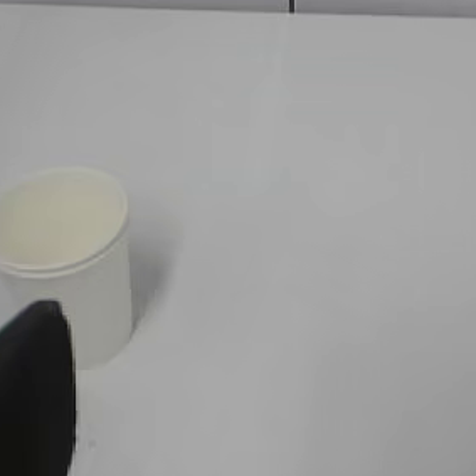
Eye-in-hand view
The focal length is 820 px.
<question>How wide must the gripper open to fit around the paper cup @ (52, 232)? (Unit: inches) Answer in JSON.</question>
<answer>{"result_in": 2.3}</answer>
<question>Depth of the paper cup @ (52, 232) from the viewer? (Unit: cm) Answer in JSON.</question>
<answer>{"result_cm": 45.3}</answer>
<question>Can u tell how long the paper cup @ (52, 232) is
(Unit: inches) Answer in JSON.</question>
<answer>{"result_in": 4.0}</answer>
